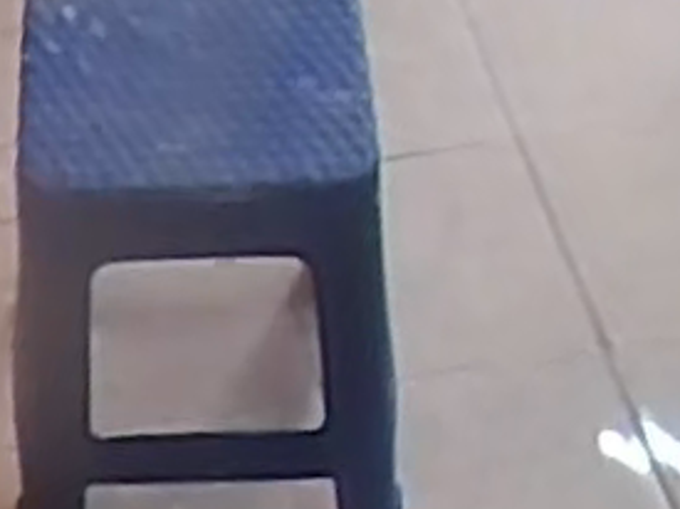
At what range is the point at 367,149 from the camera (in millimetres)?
1273

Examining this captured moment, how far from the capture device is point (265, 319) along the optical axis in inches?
68.73

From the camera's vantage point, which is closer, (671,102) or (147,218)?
(147,218)

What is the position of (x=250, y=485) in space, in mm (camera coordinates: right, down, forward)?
(-79, 206, 1504)

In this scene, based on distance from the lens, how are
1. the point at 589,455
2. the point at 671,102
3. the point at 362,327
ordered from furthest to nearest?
the point at 671,102 → the point at 589,455 → the point at 362,327

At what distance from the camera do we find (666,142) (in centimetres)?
183.4

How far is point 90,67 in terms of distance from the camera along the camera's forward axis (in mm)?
1333

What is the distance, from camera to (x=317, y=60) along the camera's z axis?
1334 millimetres

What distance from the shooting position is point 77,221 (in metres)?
1.268

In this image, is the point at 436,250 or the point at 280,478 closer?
the point at 280,478

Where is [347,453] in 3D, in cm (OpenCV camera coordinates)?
(0.6, 17.8, 151.5)

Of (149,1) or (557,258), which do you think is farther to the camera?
(557,258)

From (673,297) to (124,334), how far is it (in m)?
0.580

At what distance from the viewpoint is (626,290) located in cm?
181.2

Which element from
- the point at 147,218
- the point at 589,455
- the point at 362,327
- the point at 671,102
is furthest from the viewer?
the point at 671,102

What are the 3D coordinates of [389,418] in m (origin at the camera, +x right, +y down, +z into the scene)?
(0.043, 0.145, 1.498)

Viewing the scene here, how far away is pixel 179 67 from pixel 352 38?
14.1 centimetres

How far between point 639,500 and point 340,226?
1.764 ft

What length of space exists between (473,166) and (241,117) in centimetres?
48.6

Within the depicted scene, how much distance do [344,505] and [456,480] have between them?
156mm

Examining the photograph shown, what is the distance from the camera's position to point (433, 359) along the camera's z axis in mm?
1709

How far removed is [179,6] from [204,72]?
0.251ft

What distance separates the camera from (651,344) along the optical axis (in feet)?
5.974
